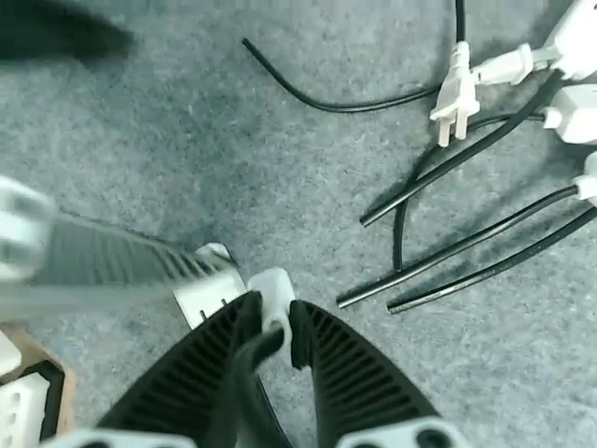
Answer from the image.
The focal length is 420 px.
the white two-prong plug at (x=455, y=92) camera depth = 20.4 cm
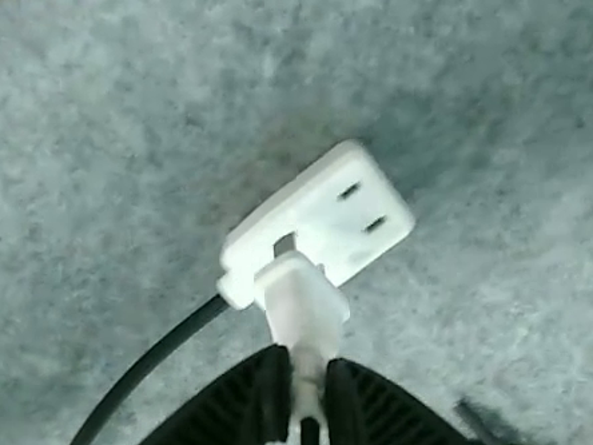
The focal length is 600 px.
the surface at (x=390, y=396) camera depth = 10.7 cm
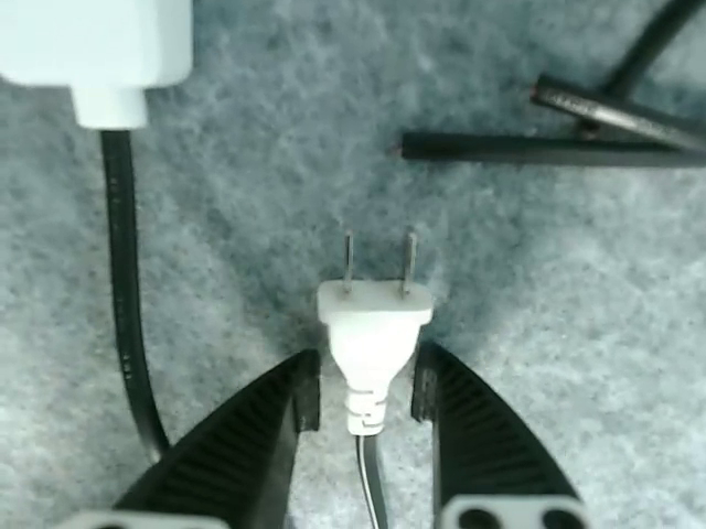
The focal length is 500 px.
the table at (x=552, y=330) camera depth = 12.1 cm
